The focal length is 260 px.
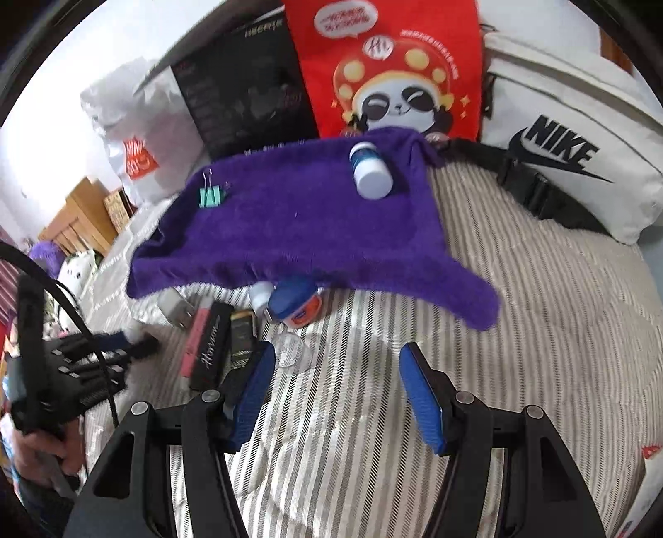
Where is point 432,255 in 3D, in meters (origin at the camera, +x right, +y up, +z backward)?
(0.062, 0.016, -0.157)

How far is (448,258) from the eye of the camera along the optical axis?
0.507 ft

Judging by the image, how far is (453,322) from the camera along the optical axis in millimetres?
166

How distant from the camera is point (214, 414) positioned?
0.066 meters

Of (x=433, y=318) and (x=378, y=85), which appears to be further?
(x=378, y=85)

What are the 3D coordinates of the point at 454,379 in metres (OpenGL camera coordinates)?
(0.076, -0.064, -0.143)

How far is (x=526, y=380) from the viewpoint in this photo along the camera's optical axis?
12.7cm

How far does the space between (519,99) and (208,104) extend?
44.0 cm

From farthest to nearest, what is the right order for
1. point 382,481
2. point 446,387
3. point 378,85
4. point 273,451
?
point 378,85 > point 273,451 > point 382,481 > point 446,387

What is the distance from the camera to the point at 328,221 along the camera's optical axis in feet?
0.810

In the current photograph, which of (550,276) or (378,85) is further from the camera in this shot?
(378,85)

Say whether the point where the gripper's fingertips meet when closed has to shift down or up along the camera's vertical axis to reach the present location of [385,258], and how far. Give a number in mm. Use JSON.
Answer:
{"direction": "up", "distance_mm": 51}

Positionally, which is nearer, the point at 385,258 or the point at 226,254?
the point at 385,258

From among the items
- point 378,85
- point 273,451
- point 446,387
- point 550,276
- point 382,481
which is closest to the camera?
point 446,387

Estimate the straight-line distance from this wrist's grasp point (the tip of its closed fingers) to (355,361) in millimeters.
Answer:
43

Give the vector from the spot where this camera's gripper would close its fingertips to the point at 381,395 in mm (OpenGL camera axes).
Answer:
(27, -36, -20)

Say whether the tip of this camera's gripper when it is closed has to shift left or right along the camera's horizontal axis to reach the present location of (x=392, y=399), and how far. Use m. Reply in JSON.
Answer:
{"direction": "right", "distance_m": 0.034}

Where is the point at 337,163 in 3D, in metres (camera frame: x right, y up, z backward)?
(0.001, 0.153, -0.307)

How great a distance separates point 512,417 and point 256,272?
194 mm

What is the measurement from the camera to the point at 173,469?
0.130m

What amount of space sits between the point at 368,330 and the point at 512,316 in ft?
0.364

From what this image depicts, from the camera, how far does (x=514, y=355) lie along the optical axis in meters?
0.140

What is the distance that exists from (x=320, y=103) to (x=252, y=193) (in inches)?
6.06

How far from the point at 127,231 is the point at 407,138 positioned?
0.537 metres

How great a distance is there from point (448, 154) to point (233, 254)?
280 millimetres

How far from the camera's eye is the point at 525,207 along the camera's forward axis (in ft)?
0.706

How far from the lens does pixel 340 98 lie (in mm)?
268
